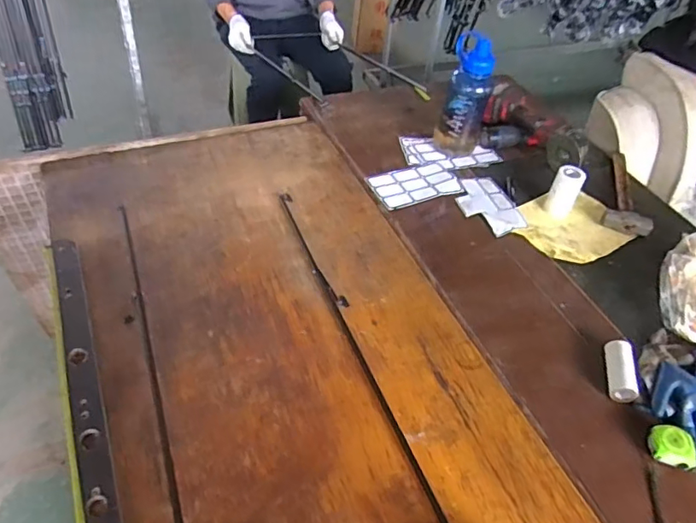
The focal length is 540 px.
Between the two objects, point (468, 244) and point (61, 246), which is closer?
point (61, 246)

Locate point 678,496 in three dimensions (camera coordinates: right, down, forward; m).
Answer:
(0.467, 0.332, 0.740)

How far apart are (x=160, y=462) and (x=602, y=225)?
0.998 meters

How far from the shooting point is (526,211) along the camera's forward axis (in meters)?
1.240

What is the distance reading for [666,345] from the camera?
3.073ft

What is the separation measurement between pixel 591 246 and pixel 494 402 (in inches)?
18.77

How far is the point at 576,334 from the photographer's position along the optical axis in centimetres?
94.2

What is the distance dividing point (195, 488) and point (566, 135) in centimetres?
105.0

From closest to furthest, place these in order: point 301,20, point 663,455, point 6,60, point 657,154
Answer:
1. point 663,455
2. point 657,154
3. point 6,60
4. point 301,20

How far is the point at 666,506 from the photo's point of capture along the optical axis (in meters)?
0.734

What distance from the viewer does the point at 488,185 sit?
125.0cm

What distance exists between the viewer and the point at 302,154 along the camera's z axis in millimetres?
1278

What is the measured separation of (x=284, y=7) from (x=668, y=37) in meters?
1.413

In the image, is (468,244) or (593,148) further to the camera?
(593,148)

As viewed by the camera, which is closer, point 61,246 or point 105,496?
point 105,496

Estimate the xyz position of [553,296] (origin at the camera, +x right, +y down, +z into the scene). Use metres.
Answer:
(0.390, 0.068, 1.012)

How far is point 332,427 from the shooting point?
2.589ft

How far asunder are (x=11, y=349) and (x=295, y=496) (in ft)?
4.402

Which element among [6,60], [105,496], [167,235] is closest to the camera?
[105,496]

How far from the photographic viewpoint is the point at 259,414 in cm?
79.6

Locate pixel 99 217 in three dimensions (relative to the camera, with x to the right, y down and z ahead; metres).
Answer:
(-0.484, -0.084, 1.051)

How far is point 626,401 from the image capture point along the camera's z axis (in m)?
0.842

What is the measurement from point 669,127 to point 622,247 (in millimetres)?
520
